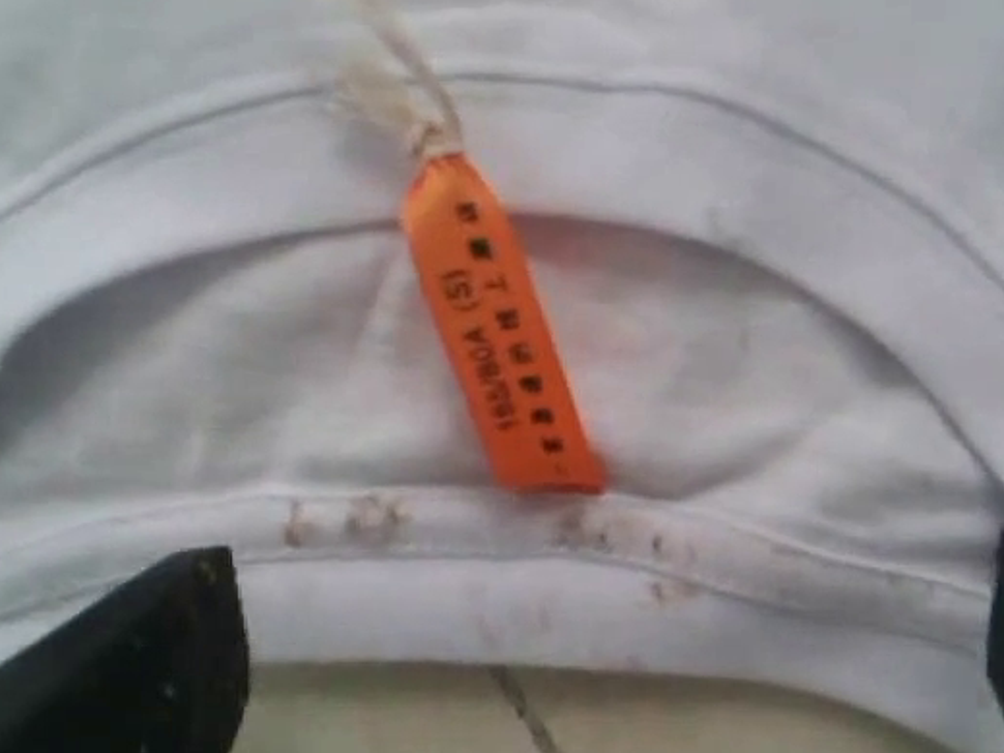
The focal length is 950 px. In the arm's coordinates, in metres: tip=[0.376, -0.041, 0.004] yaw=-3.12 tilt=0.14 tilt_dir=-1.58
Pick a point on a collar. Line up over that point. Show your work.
Collar: pixel (625, 573)
Going straight down, the gripper lands at: (612, 520)
Offset right in the image ~ 0.003 m
Offset up in the image ~ -0.009 m
Image right, in the arm's axes = (cos(yaw), sin(yaw)) = (cos(-3.12), sin(-3.12)) = (-1.000, -0.022)
Image up, in the arm's axes = (-sin(yaw), cos(yaw)) = (0.022, -1.000)
Move = offset right * image right + offset up * image up = 0.003 * (-1.000, -0.022) + (-0.009) * (0.022, -1.000) = (-0.003, 0.009) m
Goal = tip + move = (0.376, -0.041) + (-0.003, 0.009) = (0.373, -0.032) m
Length of the move = sqrt((-0.003)**2 + 0.009**2) = 0.009 m
Already lined up (within 0.02 m)? 0.009 < 0.02, so yes
